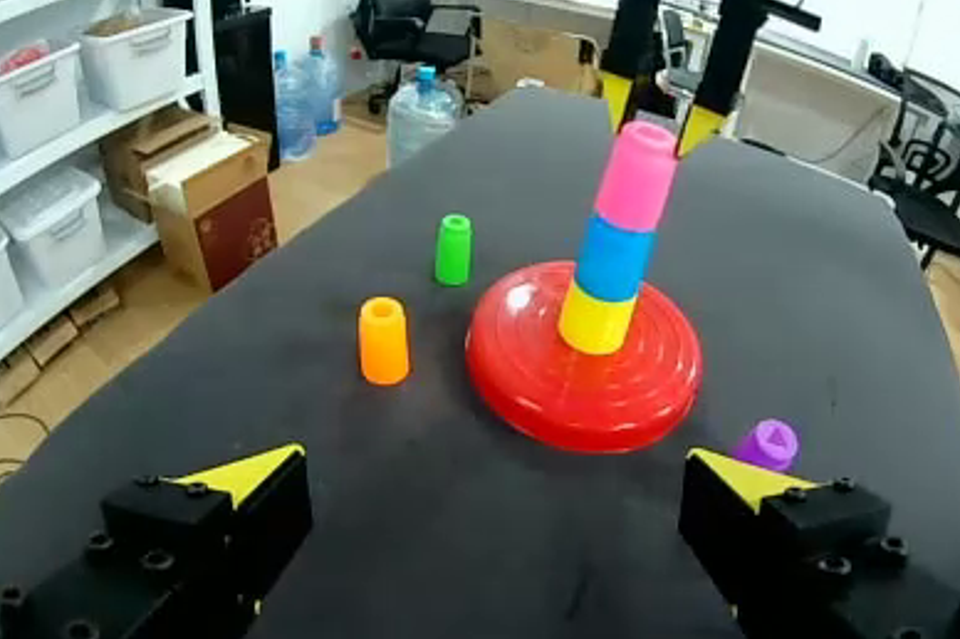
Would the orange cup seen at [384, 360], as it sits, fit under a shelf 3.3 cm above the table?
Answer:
no
